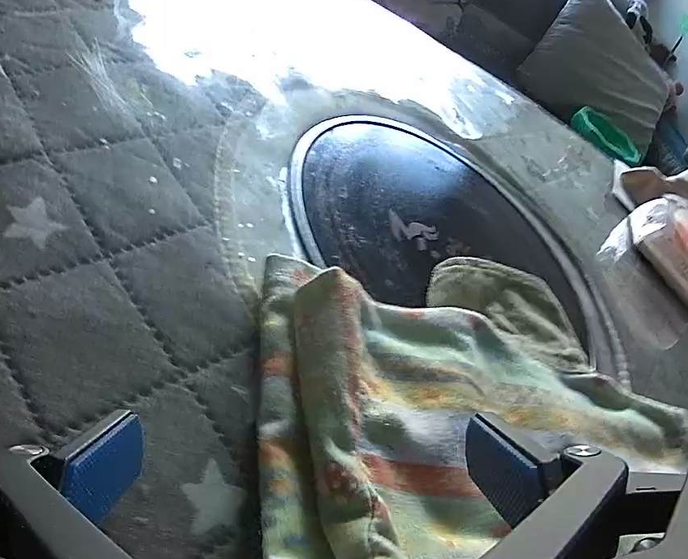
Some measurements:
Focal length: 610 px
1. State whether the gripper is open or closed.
Open
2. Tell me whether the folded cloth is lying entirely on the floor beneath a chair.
No
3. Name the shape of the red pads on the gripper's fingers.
The pads are blue, not red; they're roughly rectangular.
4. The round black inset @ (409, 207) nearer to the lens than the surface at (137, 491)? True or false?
False
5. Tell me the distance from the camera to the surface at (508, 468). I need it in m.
0.118
